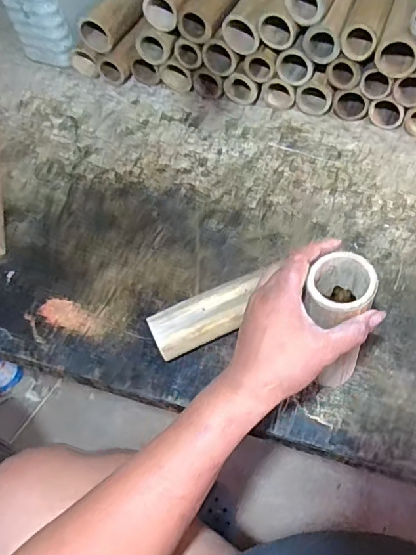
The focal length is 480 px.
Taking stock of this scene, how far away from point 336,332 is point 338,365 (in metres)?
0.150

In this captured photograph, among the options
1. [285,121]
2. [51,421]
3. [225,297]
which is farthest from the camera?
[51,421]

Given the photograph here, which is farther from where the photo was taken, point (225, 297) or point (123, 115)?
point (123, 115)

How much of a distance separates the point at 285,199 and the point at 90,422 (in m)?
0.720

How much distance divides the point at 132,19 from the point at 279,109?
0.946ft

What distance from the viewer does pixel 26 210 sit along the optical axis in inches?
29.49

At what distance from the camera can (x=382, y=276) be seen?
1.949ft

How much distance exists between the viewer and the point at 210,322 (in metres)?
0.551

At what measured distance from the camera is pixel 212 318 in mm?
552

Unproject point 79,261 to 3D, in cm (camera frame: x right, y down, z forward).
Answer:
(-16.9, -2.1, 68.5)

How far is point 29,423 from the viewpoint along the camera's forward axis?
3.799ft

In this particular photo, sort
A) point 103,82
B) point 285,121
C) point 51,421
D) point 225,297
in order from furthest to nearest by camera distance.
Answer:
point 51,421 → point 103,82 → point 285,121 → point 225,297

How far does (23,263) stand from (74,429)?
56.7 cm

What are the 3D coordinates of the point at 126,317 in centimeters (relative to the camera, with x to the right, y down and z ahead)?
(-9.8, 5.1, 62.5)

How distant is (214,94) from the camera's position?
2.707 feet

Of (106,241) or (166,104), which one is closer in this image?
(106,241)

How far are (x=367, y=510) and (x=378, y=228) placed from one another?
60.1 cm

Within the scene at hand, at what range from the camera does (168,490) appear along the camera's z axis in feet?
1.228

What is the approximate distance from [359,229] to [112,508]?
1.487 ft

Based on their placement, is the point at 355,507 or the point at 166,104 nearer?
the point at 166,104

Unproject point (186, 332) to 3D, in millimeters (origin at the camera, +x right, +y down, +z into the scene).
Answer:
(-23, 61, 548)

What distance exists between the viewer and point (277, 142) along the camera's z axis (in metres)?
0.754

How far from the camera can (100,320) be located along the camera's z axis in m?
0.630
